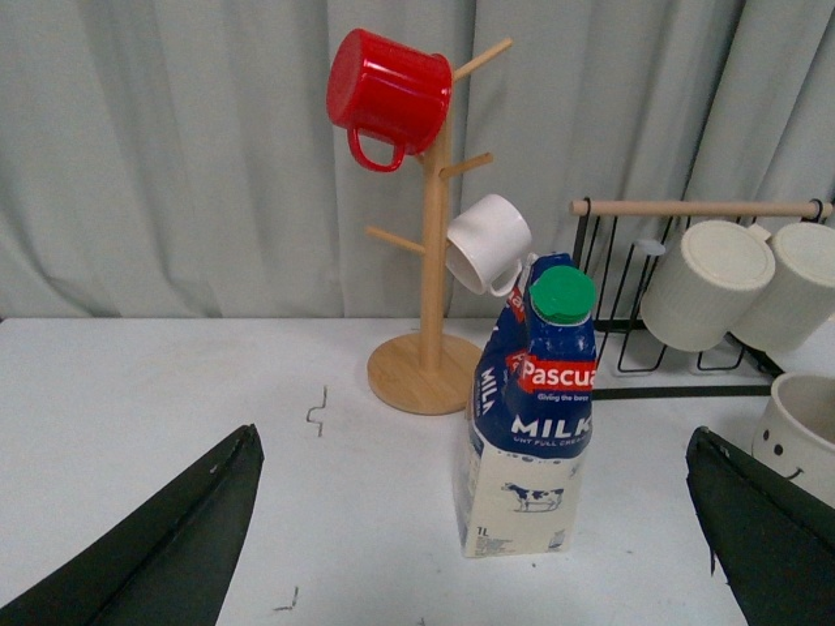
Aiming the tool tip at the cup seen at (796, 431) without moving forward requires 0.245 meters to the right and 0.167 meters down.
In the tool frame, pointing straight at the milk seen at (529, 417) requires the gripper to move down.
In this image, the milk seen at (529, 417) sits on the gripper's right.
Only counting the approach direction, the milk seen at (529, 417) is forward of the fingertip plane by 0.134 meters.
